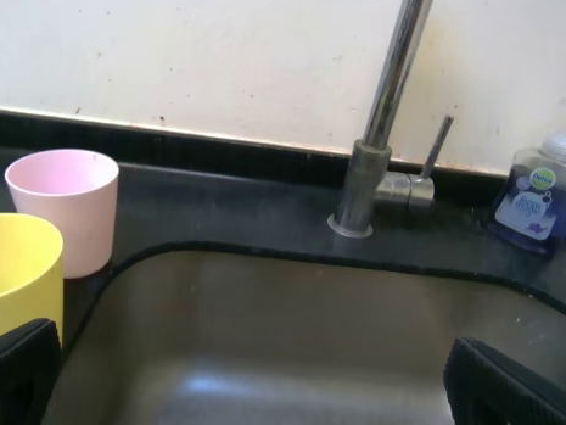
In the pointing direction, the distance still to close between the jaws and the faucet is 274 millimetres.
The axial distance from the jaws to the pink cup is 201 millimetres.
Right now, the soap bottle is 429 millimetres from the gripper tips.
